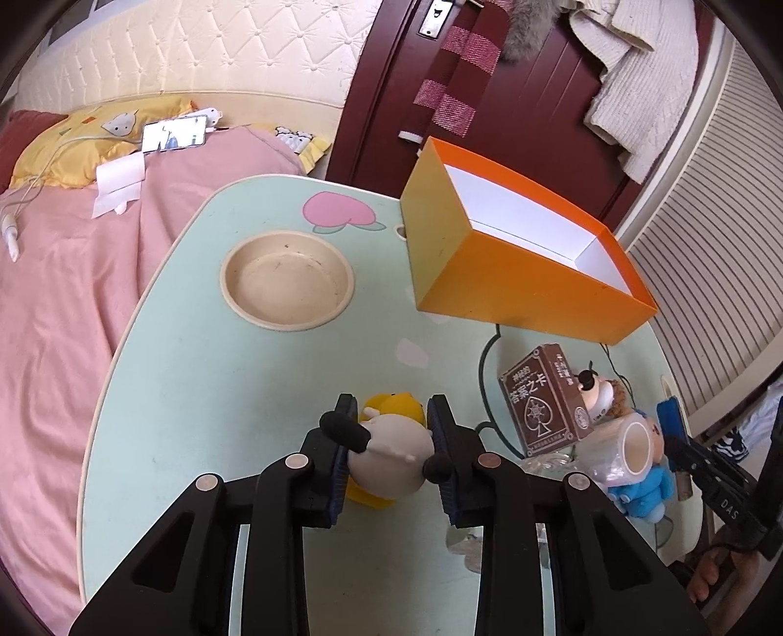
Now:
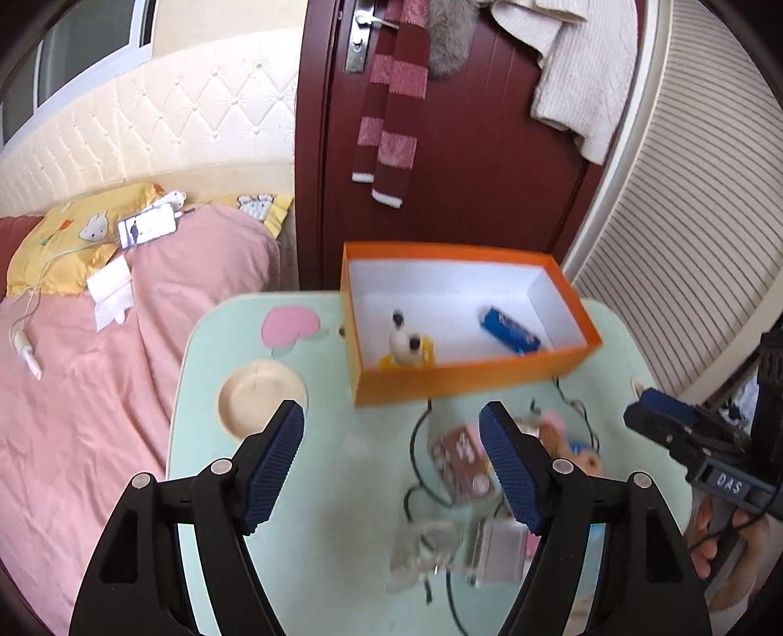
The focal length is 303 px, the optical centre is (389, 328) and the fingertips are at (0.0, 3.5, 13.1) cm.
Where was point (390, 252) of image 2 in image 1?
[476, 168]
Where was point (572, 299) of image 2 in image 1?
[627, 266]
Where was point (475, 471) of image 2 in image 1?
[575, 397]
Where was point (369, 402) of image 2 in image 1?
[435, 306]
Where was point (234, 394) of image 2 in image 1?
[249, 267]
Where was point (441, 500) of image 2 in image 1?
[512, 447]
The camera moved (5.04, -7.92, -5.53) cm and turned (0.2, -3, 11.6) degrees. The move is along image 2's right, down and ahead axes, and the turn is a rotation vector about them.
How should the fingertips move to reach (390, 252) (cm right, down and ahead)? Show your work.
Same point in image 1: (476, 168)
Lens distortion: too large to triangulate
Depth by eye ≈ 27.1 cm
Right of the camera ≈ 0.1 cm
Down from the camera ≈ -7.0 cm
From the fingertips = (right, down, depth) - fingertips = (0.1, -7.0, 27.1) - (0.0, 3.5, 13.1) = (0.1, -10.5, 14.0) cm
Between the fingers? no
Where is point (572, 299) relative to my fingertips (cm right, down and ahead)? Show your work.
Same point in image 1: (627, 266)
Lens distortion: too large to triangulate
Depth by eye ≈ 28.4 cm
Right of the camera ≈ 19.9 cm
Down from the camera ≈ -3.2 cm
From the fingertips = (right, down, depth) - fingertips = (19.9, -3.2, 28.4) - (0.0, 3.5, 13.1) = (19.9, -6.7, 15.3) cm
Between the fingers? no
